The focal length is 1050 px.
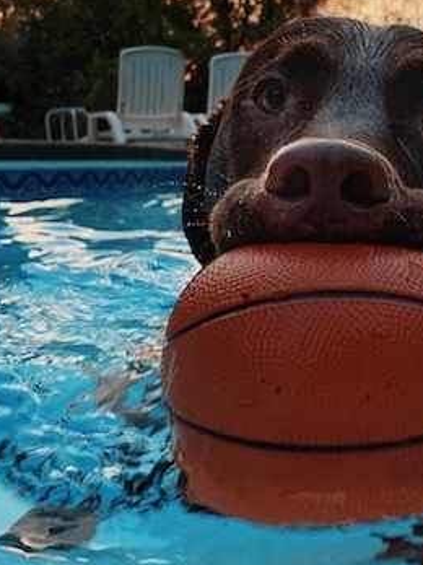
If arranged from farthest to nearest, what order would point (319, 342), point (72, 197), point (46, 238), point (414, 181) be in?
1. point (72, 197)
2. point (46, 238)
3. point (414, 181)
4. point (319, 342)

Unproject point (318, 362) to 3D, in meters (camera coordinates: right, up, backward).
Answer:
(0.18, -0.13, -1.77)

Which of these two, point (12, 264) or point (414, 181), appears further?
point (12, 264)

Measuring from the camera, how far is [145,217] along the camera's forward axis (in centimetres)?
953

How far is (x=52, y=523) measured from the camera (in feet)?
8.07

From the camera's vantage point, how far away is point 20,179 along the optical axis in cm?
1093

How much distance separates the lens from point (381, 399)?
1.76 m

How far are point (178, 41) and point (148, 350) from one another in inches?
980

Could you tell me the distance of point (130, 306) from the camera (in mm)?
5314

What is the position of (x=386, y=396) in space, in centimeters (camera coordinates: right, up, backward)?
(30, -19, -176)

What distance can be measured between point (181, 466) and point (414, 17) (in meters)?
22.1

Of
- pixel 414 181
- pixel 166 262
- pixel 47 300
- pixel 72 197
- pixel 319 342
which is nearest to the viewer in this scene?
pixel 319 342

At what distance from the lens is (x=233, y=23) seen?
2942 centimetres

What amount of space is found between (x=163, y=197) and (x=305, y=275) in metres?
9.31

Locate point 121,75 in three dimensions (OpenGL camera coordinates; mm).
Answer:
(-1433, 3304, -16842)

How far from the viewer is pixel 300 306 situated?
5.94 feet

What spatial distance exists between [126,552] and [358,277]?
33.6 inches

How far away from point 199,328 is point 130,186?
999cm

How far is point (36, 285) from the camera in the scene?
5.87 m

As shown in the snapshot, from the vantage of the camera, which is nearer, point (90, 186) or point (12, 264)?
point (12, 264)

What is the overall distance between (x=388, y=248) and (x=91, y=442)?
136 cm

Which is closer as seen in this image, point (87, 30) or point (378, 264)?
point (378, 264)

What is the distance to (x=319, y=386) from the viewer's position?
1.76 metres
